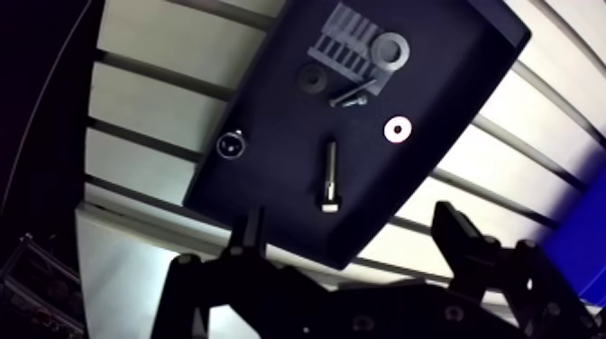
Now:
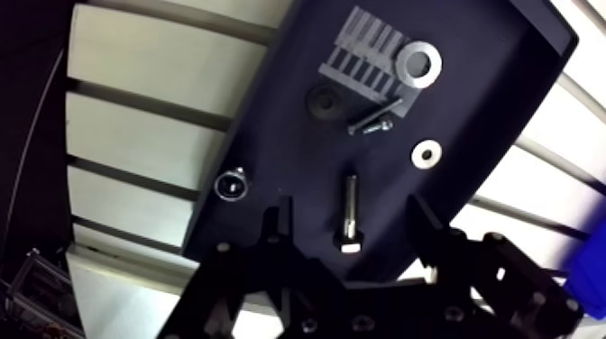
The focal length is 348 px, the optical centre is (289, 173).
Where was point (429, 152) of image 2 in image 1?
[400, 128]
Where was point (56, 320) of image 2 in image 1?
[45, 305]
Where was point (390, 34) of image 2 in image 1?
[367, 26]
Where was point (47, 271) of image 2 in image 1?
[39, 257]
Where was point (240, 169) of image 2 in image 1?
[239, 132]
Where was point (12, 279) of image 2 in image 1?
[3, 263]
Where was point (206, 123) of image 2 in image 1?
[212, 94]
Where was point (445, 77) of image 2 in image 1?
[413, 63]
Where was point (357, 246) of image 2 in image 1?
[336, 207]
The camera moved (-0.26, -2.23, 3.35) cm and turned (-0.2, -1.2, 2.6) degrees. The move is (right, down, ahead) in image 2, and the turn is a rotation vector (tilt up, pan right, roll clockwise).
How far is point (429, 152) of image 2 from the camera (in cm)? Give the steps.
Match in image 1: (400, 128)
Lens distortion: too large to triangulate
Depth by eye ≈ 17.9 cm
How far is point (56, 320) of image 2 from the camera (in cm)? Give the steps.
Match in image 1: (45, 305)
Lens distortion: too large to triangulate
Depth by eye ≈ 136.0 cm
